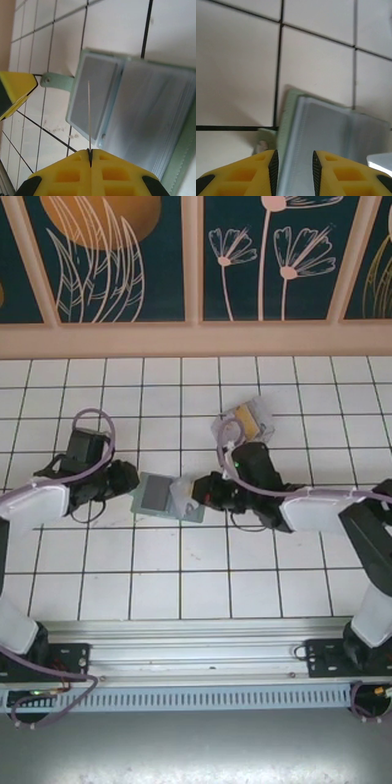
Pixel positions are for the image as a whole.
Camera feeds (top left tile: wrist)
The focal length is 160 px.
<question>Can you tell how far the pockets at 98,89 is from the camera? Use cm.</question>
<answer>17.8 cm</answer>
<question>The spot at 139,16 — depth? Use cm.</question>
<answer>15.9 cm</answer>
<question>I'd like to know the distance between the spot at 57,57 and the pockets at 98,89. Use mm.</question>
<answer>134 mm</answer>
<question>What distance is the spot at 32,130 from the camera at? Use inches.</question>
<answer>13.2 in</answer>
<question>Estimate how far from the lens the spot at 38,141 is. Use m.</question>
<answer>0.313 m</answer>
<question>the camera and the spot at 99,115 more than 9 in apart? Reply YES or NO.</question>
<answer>NO</answer>
